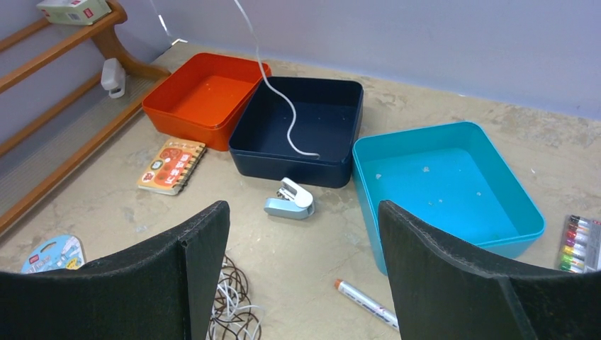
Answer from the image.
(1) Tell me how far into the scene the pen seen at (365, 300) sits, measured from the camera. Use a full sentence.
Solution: From the viewpoint of this photo, the pen seen at (365, 300) is 349 mm away.
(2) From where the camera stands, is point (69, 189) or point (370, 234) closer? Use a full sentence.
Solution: Of point (370, 234) and point (69, 189), the one nearer the lens is point (370, 234).
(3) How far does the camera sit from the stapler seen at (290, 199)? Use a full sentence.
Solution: Measured from the camera, the stapler seen at (290, 199) is 433 mm away.
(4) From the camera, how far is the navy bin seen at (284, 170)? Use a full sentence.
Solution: From where the picture was taken, the navy bin seen at (284, 170) is about 454 mm away.
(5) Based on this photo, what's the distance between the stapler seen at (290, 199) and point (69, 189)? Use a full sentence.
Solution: The distance separating the stapler seen at (290, 199) and point (69, 189) is roughly 390 mm.
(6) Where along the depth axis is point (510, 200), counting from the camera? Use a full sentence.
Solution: The scene depth at point (510, 200) is 388 mm.
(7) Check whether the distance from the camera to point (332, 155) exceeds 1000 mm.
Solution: no
